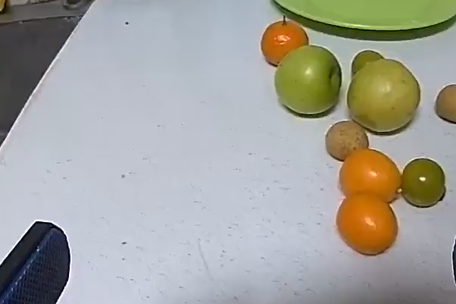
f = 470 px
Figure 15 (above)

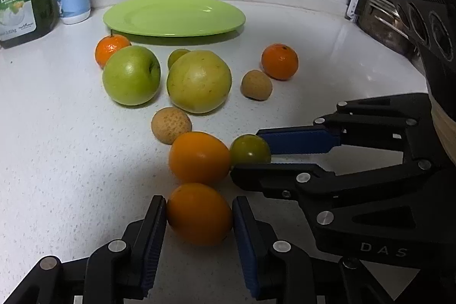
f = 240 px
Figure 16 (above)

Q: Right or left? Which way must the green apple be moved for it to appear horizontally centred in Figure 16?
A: right
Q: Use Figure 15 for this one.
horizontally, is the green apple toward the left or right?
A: right
